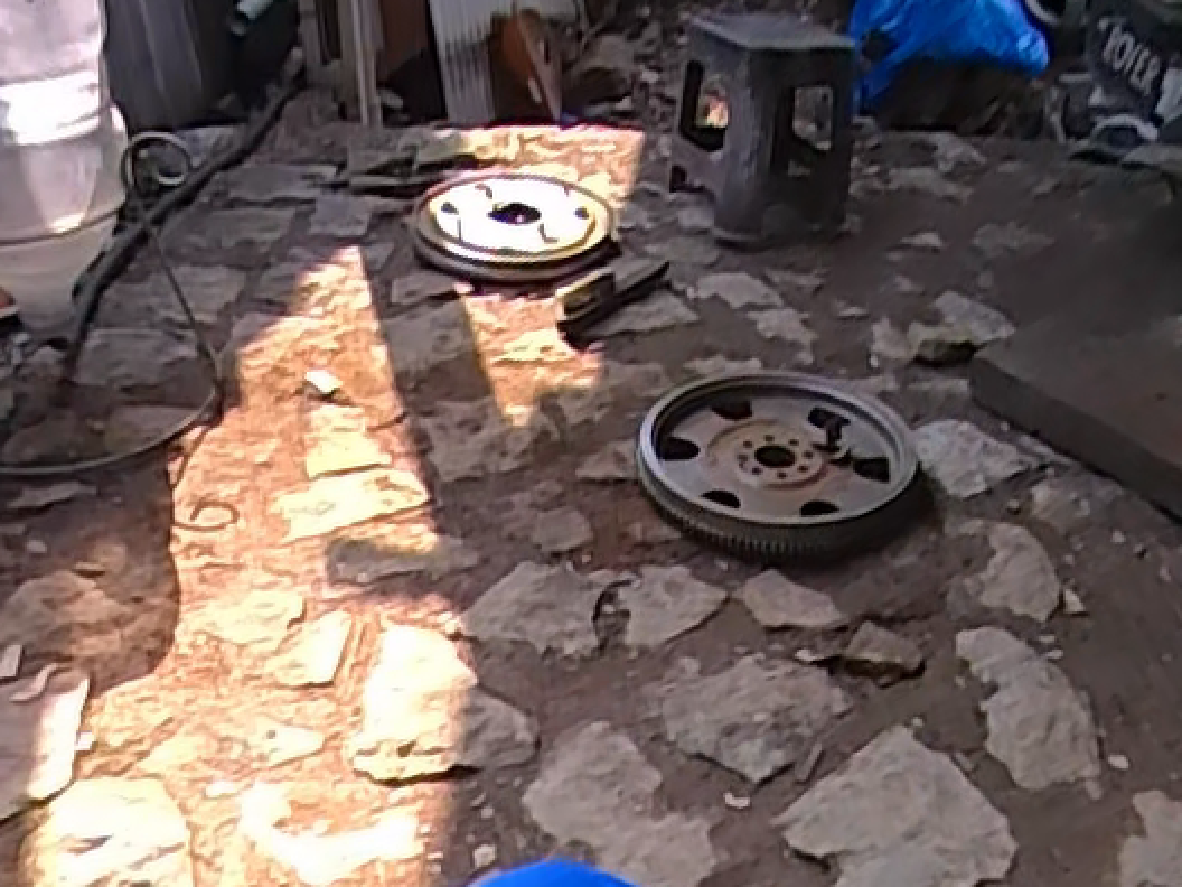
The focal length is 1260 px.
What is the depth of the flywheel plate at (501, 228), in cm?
195.6
